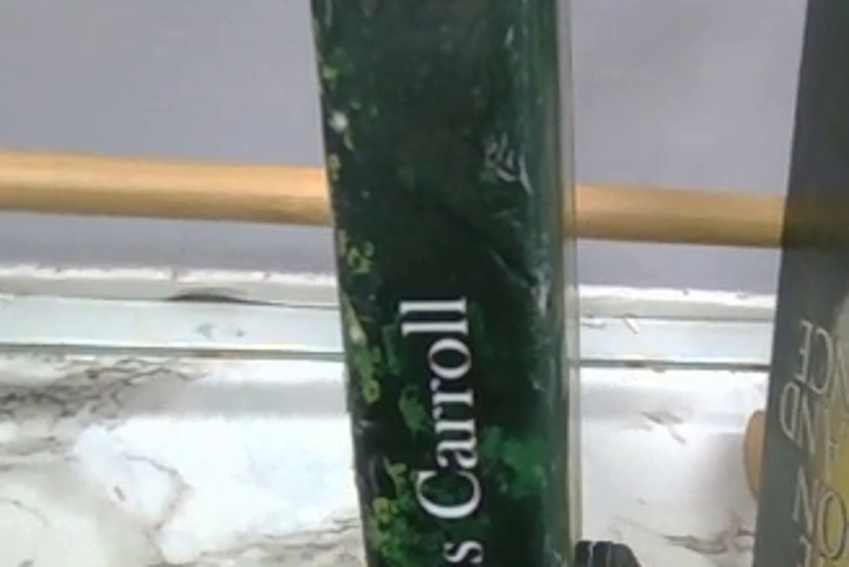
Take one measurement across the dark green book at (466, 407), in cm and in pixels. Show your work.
Real size ≈ 1.5 cm
Edge pixels: (351, 413), (569, 402)
Apparent size = √((569 − 351)² + (413 − 402)²) = 218 px
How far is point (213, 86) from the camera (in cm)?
34.6
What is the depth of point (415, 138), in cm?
7.2
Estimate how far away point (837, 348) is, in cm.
26.2
